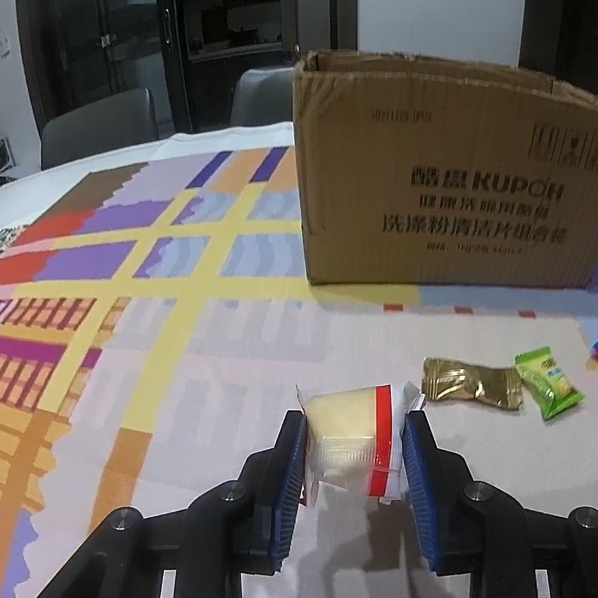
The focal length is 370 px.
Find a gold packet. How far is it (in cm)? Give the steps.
Pixel: (471, 384)
Endpoints: (471, 401), (475, 364)
Size in pixels = sqrt((475 - 471)^2 + (401 - 364)^2) = 37 px
Actual size ≈ 2.1 cm
Distance from the camera = focal length * actual size / size in pixels = 370 * 2.1 / 37 = 21.0 cm
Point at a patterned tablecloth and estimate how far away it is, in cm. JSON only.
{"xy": [117, 352], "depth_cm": 22.6}
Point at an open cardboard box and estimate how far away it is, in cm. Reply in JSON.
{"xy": [456, 183], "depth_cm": 20.6}
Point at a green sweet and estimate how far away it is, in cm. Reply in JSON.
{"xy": [548, 381], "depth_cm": 19.5}
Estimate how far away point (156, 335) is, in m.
0.238
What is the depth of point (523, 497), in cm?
16.1
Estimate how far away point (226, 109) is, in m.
2.825
